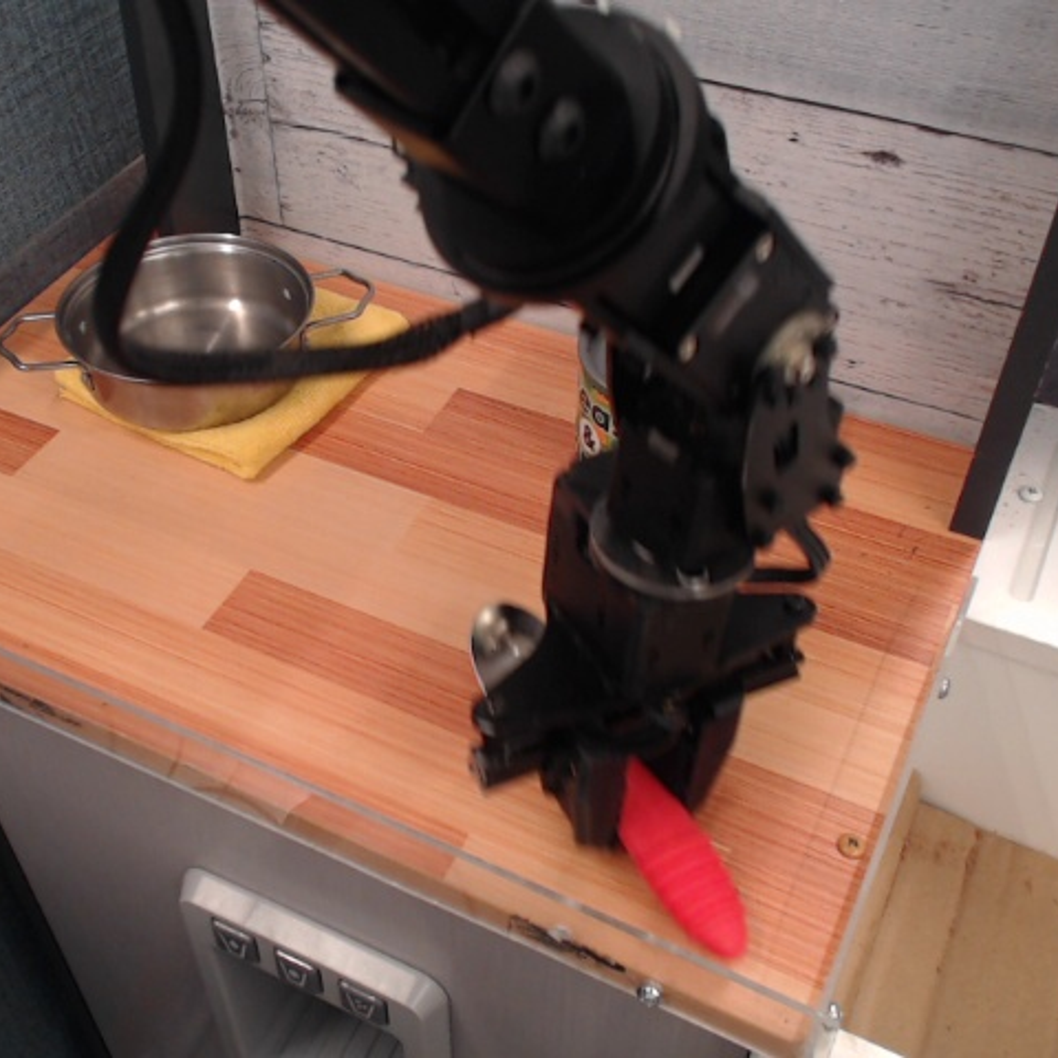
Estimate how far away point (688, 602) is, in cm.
31.4
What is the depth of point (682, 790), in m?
0.393
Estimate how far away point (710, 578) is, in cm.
31.4
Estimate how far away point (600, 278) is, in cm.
21.1
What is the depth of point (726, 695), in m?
0.366
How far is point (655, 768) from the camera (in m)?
0.405
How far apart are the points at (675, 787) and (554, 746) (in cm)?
6.0
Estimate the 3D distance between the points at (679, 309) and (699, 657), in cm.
12.6
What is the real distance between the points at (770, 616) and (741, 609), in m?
0.008
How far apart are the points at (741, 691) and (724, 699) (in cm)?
0.6
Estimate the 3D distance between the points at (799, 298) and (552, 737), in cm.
14.4
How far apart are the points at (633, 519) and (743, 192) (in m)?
0.099
